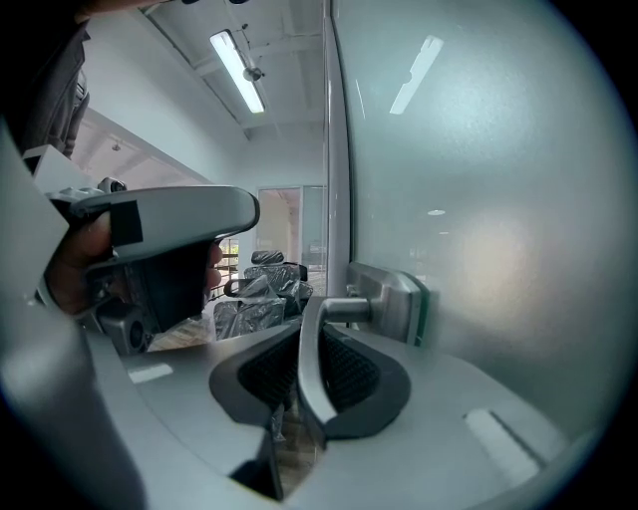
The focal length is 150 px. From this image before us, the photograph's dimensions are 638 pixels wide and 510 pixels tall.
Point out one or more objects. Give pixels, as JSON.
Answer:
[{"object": "lever handle", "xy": [307, 369]}, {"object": "plate", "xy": [394, 299]}]

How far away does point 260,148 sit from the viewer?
2945 millimetres

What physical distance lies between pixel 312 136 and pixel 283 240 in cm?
248.0

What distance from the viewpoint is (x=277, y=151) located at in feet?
9.73

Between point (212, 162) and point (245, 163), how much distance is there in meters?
0.89

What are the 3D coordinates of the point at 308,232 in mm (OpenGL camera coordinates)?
(-135, 436, -3212)

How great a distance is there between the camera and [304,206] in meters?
3.14

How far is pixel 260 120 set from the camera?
244.2 centimetres

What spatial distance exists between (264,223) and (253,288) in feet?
8.16

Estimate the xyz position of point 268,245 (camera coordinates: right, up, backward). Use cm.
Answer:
(-105.5, 16.6, -335.5)

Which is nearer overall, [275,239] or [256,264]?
[256,264]

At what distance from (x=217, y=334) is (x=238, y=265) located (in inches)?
101.85

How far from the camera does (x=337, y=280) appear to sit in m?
0.24

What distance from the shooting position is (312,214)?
3.17 meters

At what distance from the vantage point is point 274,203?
10.703 feet

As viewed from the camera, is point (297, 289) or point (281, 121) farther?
point (281, 121)

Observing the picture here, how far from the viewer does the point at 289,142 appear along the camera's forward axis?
9.606 ft
